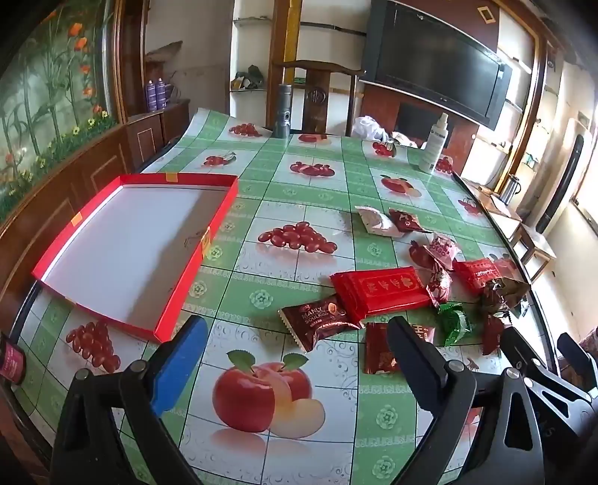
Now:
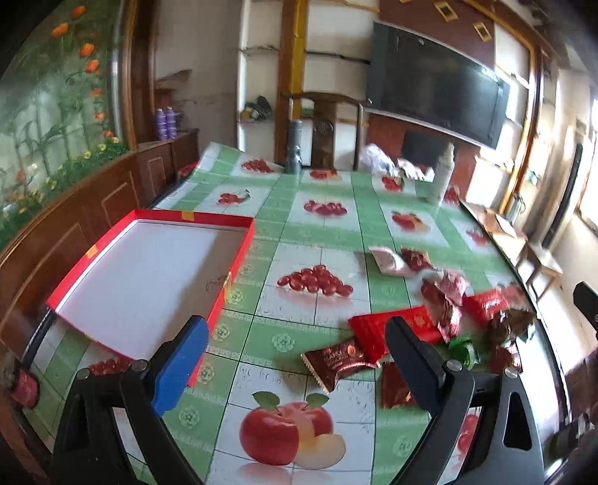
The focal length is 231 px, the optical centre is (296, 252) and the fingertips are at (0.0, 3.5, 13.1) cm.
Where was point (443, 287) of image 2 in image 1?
[433, 249]
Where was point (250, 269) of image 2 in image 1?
[231, 226]
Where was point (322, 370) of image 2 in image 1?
[300, 328]
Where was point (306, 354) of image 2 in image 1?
[284, 310]
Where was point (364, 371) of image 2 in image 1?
[346, 331]
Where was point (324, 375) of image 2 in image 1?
[303, 332]
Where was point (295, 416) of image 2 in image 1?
[271, 378]
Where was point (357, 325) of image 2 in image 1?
[340, 283]
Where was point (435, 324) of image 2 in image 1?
[424, 286]
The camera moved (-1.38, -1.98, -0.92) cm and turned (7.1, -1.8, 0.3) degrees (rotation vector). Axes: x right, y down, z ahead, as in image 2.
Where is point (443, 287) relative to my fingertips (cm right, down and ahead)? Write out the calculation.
Same point in image 1: (433, 249)
Lens distortion: too large to triangulate
Depth by eye ≈ 27.6 cm
Right of the camera ≈ 20.8 cm
Down from the camera ≈ 4.8 cm
From the fingertips = (right, down, depth) - fingertips = (20.8, 4.8, 27.6) - (0.0, 3.5, 13.1) = (20.8, 1.3, 14.5) cm
Between the fingers? no
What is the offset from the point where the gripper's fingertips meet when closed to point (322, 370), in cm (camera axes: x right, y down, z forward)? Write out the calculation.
Same point in image 1: (300, 328)
Lens distortion: too large to triangulate
Depth by eye ≈ 18.7 cm
Right of the camera ≈ 2.3 cm
Down from the camera ≈ 10.5 cm
From the fingertips = (right, down, depth) - fingertips = (2.3, 10.5, 18.7) - (0.0, 3.5, 13.1) = (2.3, 7.0, 5.6) cm
Between the fingers? no
